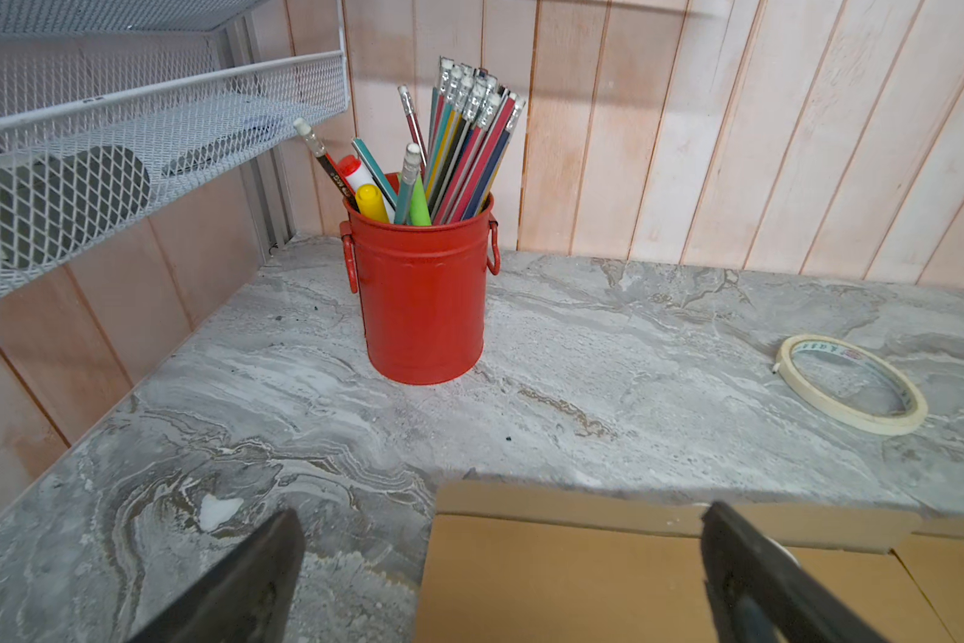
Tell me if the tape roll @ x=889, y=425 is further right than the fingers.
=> Yes.
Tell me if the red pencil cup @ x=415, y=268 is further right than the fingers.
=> No.
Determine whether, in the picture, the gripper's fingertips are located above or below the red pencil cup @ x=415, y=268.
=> In the picture, the gripper's fingertips are below the red pencil cup @ x=415, y=268.
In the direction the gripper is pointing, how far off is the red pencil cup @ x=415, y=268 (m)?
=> Approx. 0.164 m.
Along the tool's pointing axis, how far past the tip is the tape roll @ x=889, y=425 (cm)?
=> Still 14.5 cm.
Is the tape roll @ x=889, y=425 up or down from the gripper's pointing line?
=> The gripper should go down.
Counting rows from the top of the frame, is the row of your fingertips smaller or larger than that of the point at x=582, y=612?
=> The row number is smaller for the fingertips.
